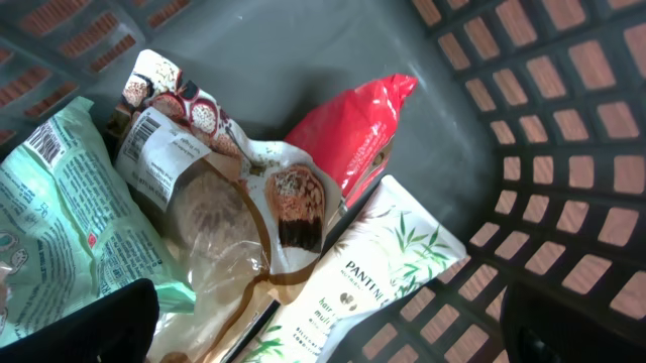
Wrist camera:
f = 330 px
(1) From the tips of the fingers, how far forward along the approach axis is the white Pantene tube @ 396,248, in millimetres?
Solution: 98 mm forward.
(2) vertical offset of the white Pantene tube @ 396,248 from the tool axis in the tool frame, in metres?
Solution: Move 0.057 m down.
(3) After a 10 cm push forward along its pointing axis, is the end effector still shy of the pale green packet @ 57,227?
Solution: No.
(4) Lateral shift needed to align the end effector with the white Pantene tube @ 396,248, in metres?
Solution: From here, 0.046 m right.
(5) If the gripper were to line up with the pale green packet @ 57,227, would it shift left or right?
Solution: The answer is left.
